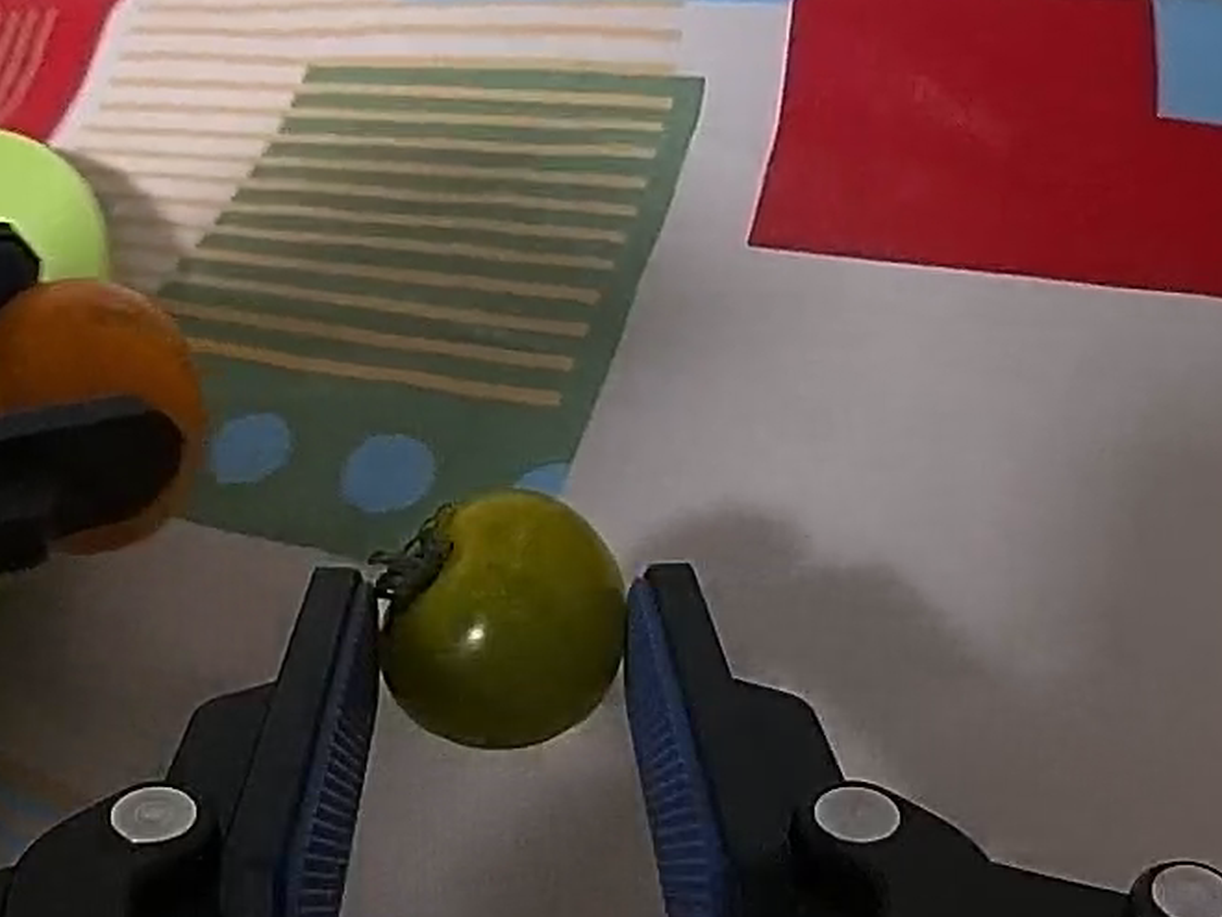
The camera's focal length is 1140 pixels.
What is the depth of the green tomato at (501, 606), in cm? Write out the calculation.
True span ≈ 2.8 cm
Edge pixels: (501, 491), (501, 747)
Apparent span = 747 − 491 = 256 px
Depth = focal length × true span ÷ apparent span = 1140 × 2.8 ÷ 256 = 12.5 cm
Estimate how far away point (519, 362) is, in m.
0.217
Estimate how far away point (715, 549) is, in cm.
18.0
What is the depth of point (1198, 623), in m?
0.149
